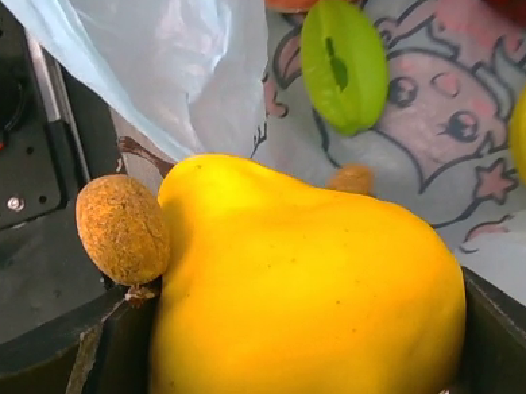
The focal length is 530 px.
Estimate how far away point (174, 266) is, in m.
0.110
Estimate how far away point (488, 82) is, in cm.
37.5
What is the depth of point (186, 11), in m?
0.188
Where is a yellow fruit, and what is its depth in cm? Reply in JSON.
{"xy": [298, 333], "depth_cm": 9.1}
